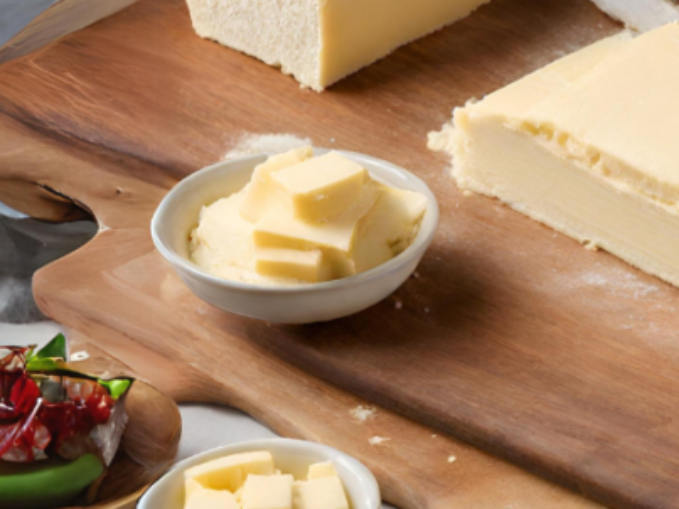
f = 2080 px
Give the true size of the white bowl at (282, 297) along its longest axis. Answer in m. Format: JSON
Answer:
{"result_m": 0.110}
